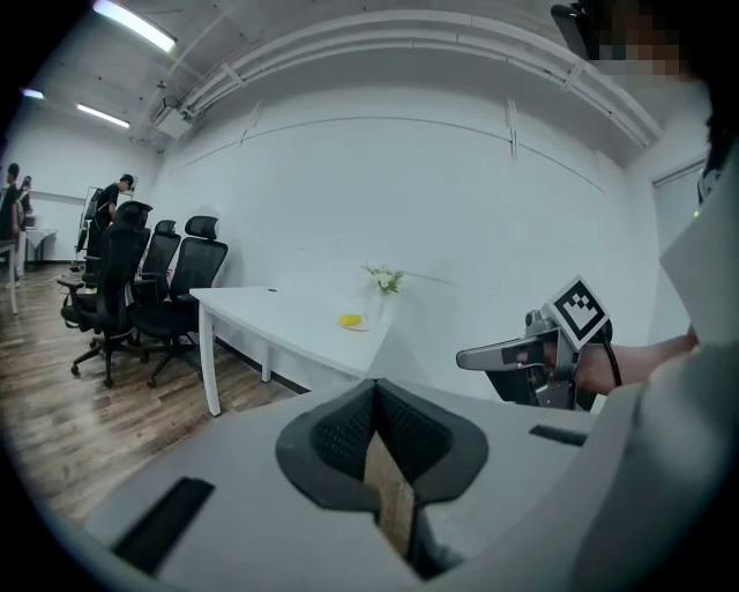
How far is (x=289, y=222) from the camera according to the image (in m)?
1.17

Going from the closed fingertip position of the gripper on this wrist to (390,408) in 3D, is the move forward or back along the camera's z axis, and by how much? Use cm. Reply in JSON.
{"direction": "back", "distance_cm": 2.2}

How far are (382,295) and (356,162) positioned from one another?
0.95 m

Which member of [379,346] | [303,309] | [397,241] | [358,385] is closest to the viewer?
[358,385]

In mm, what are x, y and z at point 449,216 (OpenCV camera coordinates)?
(465, -471, 939)

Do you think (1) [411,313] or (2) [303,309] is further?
(1) [411,313]

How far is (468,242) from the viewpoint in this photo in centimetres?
92.8

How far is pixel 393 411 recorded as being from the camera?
8.6 cm

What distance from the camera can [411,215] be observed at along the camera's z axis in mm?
986

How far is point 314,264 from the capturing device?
1139 millimetres

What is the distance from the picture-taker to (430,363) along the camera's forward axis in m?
1.02

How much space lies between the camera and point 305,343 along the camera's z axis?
51.2 centimetres

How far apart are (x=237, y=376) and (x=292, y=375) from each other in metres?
0.49

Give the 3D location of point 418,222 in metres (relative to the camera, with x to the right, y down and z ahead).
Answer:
(0.280, -0.438, 0.981)

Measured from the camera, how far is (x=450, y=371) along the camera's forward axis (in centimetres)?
99.3

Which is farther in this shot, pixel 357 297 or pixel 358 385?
pixel 357 297

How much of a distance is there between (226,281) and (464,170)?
209.9cm

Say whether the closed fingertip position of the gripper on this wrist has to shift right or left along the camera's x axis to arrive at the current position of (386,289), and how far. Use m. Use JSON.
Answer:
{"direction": "right", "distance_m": 0.067}

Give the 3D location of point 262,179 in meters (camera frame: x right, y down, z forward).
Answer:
(-0.953, -1.014, 1.214)

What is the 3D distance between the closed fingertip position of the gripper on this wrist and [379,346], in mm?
560

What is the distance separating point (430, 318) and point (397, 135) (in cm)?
126.7

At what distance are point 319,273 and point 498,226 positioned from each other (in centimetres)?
117.7

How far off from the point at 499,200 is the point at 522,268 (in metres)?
0.45

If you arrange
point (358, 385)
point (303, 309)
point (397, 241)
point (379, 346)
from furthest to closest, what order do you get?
point (397, 241), point (303, 309), point (379, 346), point (358, 385)

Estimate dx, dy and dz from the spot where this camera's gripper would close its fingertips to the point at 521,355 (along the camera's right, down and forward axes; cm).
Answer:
(16.0, 1.4, 4.5)

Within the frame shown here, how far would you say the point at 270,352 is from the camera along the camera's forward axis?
1233mm
